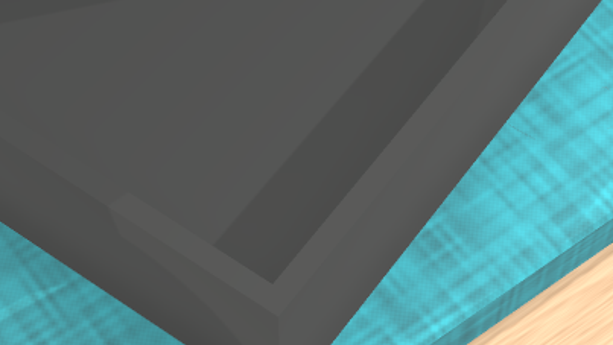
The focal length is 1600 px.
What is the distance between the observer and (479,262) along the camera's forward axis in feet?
2.052

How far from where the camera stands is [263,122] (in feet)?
2.154

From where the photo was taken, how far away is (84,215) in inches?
22.48

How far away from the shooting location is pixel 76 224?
583mm

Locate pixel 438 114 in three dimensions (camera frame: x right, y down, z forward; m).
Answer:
(0.047, -0.021, 0.572)

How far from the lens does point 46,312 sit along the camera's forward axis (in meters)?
0.613

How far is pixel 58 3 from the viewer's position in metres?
0.689

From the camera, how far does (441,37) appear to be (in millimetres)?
680

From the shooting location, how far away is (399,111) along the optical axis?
0.660 m

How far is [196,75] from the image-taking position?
669 millimetres
